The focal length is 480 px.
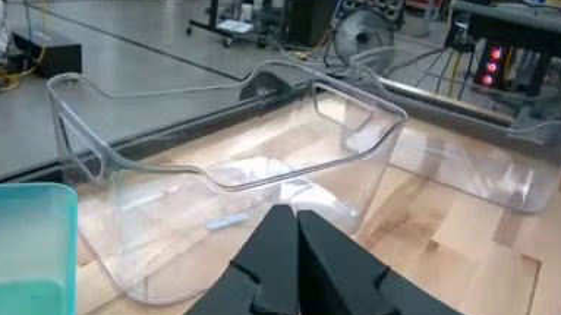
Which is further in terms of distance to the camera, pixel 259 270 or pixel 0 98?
pixel 0 98

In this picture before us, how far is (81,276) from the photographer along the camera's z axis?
1.070ft

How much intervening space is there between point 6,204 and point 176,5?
417.5 cm

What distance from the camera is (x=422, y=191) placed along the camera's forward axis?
524 mm

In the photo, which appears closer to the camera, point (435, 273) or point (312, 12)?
point (435, 273)

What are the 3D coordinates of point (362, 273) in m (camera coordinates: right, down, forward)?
(0.013, 0.018, 0.074)

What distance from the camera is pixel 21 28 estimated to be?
2.97 m

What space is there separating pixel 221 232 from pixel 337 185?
0.11m

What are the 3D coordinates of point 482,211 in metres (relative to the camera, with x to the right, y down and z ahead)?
(0.210, 0.056, 0.505)

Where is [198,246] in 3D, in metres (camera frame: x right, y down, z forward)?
(-0.065, 0.070, 0.371)

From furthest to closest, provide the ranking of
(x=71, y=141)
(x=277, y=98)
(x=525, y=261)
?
1. (x=277, y=98)
2. (x=525, y=261)
3. (x=71, y=141)

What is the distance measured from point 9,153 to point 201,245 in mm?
1848

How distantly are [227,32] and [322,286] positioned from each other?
3445 mm

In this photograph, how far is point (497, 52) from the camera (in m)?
0.76

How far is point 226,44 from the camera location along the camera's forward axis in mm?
3454

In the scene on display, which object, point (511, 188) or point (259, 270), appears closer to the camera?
point (259, 270)

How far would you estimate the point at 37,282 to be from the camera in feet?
1.02

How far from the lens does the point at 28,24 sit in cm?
307.8

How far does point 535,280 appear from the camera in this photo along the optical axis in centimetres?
41.0

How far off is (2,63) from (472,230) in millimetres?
2763

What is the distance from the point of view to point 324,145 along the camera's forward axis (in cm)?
59.3

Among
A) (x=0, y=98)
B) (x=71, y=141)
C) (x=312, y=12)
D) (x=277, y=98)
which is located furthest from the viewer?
(x=312, y=12)

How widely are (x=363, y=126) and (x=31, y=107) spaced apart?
2249 millimetres
